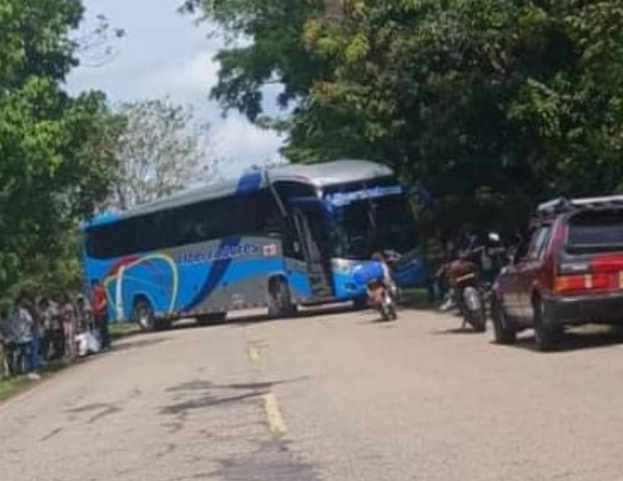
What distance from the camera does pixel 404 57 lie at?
1378 inches

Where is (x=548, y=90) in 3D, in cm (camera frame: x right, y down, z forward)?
(495, -314, 3155)

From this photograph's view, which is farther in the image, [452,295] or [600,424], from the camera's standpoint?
[452,295]

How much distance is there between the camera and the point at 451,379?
675 inches

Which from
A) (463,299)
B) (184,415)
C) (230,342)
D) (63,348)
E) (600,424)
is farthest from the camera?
(63,348)

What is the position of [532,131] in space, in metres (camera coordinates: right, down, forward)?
(4.84, -2.39, 33.11)

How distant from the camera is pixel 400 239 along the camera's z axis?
3987 cm

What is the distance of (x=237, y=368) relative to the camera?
23.4 metres

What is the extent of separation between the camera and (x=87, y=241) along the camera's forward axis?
48599 mm

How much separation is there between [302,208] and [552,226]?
2187cm

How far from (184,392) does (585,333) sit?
6.02 metres

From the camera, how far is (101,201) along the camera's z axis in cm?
4073

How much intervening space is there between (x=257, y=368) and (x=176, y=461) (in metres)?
10.2

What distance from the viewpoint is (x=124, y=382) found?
23842 mm

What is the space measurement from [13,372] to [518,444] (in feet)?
75.5

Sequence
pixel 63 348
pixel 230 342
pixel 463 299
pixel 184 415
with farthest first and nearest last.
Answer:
pixel 63 348
pixel 230 342
pixel 463 299
pixel 184 415

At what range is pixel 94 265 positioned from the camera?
48.1 m

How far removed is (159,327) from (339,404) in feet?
108

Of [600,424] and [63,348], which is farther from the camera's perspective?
[63,348]

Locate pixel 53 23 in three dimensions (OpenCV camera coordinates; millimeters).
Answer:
(-6566, -5518, 38301)

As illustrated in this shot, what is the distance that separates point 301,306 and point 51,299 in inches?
275

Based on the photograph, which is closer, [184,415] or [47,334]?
[184,415]

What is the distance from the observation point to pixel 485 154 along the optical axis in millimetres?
36831
